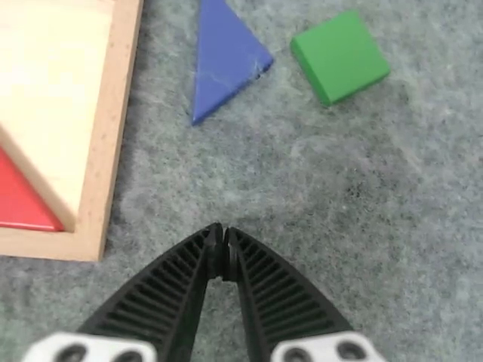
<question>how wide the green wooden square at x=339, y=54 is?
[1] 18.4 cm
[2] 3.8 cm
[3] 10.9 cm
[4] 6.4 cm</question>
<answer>2</answer>
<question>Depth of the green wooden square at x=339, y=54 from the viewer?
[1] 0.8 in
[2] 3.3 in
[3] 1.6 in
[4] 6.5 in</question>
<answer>4</answer>
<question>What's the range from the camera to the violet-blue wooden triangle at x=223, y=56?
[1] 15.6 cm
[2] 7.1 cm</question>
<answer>1</answer>
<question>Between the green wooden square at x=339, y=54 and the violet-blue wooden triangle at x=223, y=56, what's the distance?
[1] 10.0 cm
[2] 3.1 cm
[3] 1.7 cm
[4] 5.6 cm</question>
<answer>4</answer>
